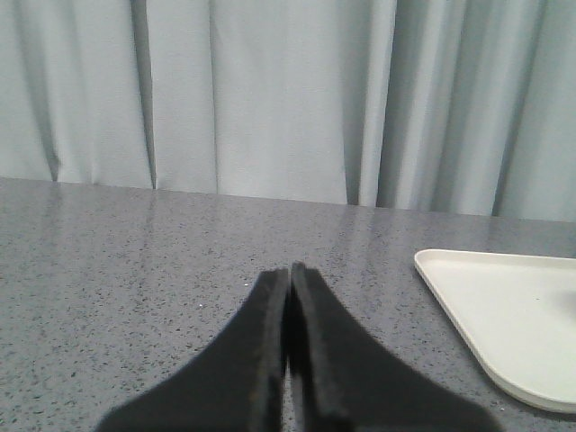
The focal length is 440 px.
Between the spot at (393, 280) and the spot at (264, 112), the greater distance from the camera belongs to the spot at (264, 112).
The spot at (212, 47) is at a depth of 0.592 m.
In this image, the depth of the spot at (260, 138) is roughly 0.621 m.
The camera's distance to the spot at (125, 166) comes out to 0.615 m.
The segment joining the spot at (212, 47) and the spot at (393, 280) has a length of 0.388 m.
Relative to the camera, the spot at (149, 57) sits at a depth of 0.592 m.
